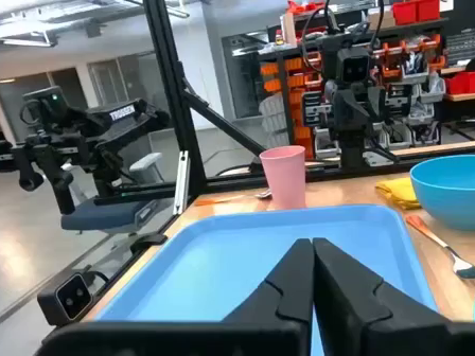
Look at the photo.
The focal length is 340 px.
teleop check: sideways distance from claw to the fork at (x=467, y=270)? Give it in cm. 19.6 cm right.
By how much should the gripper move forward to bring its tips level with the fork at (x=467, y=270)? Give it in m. 0.220 m or so.
